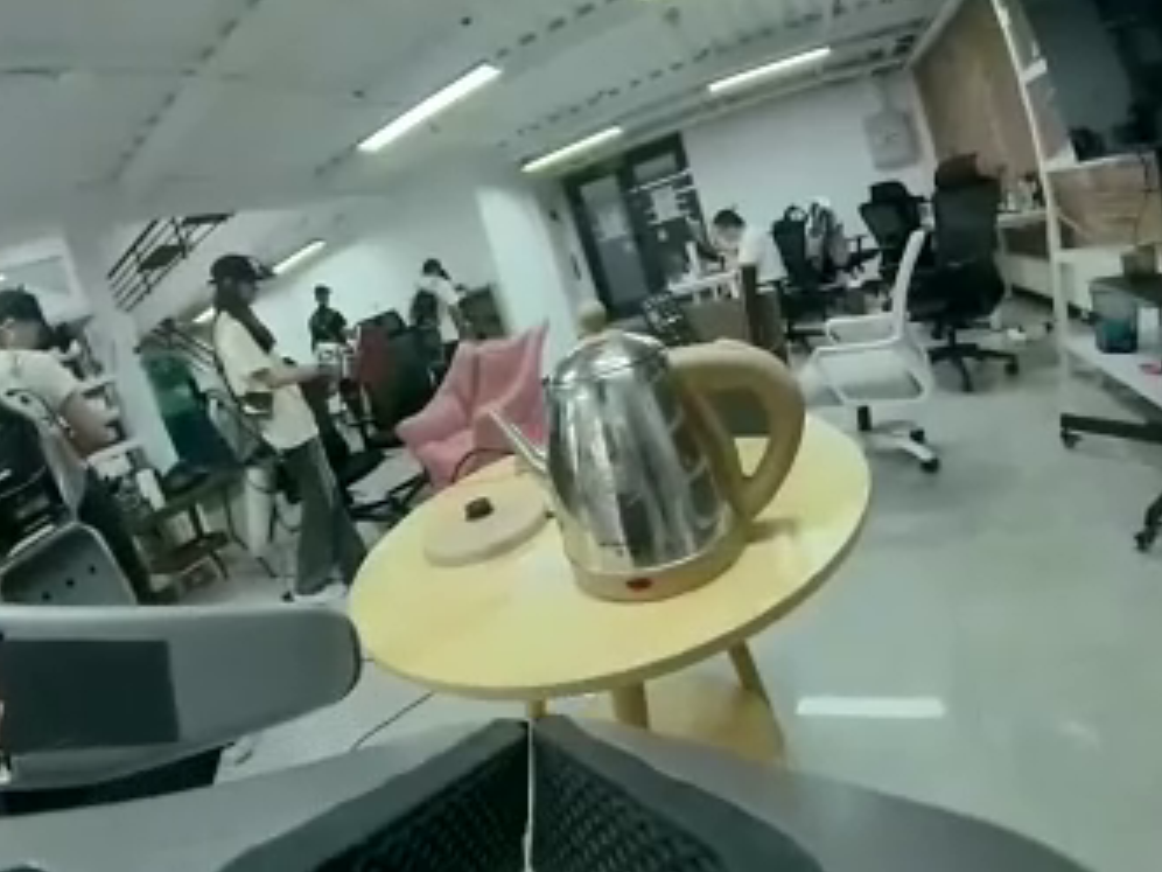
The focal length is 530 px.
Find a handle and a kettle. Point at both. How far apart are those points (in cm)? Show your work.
Handle: pixel (719, 369), depth ≈ 37.6 cm
Kettle: pixel (656, 495), depth ≈ 38.1 cm
Difference in the image plane ≈ 10.4 cm
Depth difference = 38.1 - 37.6 = 0.5 cm
Straight-line distance = sqrt(difference in the image plane^2 + depth difference^2) = sqrt(10.4^2 + 0.5^2) = 10.4 cm
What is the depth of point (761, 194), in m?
4.897
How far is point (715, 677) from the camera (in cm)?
84.1
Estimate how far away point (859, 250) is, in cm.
488.6
